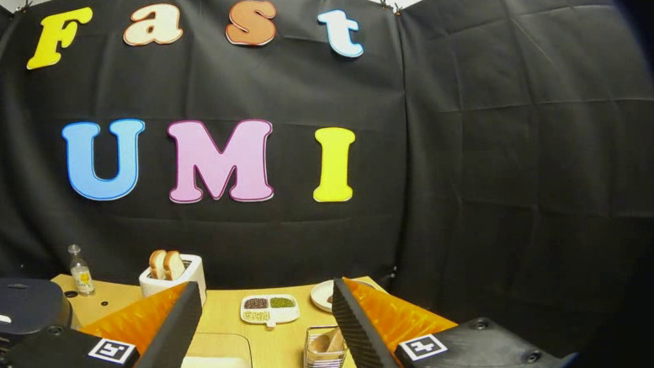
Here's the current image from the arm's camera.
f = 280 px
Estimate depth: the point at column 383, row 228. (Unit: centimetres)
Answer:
Estimated at 115.8 cm.
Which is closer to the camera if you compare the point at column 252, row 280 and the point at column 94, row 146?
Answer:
The point at column 94, row 146 is the nearer one.
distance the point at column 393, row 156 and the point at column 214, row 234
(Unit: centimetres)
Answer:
The distance is about 81.3 cm.
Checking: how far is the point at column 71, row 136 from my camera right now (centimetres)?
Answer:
The camera is 59.4 cm from the point at column 71, row 136.
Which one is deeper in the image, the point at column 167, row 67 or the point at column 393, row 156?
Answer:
The point at column 393, row 156 sits farther back.
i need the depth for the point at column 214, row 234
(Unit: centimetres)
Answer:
84.9 cm or so.
